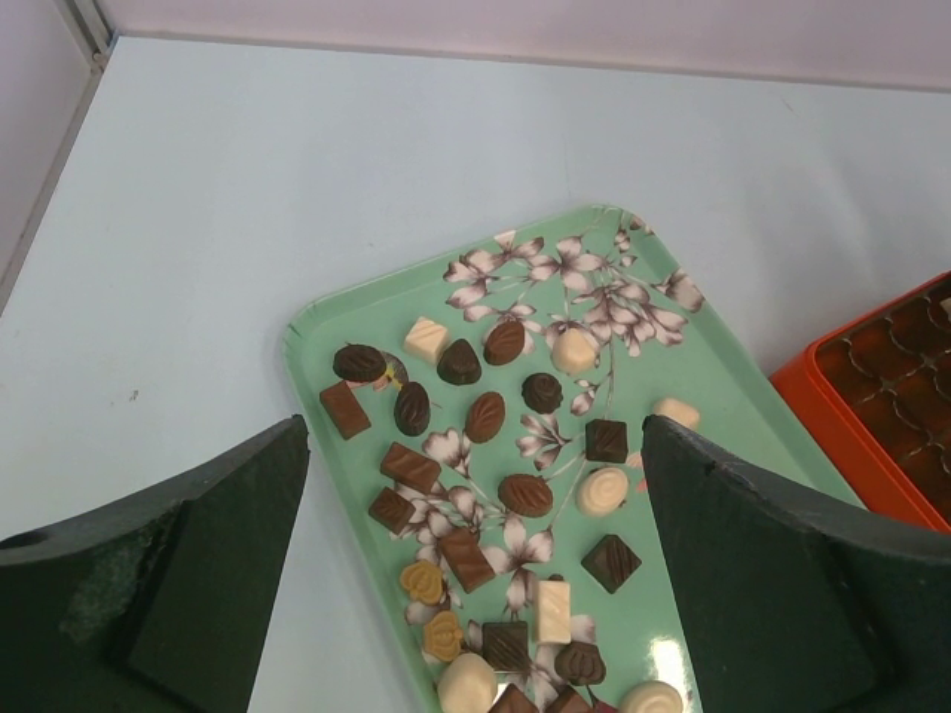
**Question:** If the camera image were accidentally flipped horizontally once, which side of the gripper would the chocolate at (x=338, y=400) be on, right or left?
Options: right | left
**Answer:** right

**Question:** Relative to the chocolate at (x=338, y=400), is a leftward gripper move in the camera view a move away from or toward it?
Options: away from | toward
**Answer:** toward

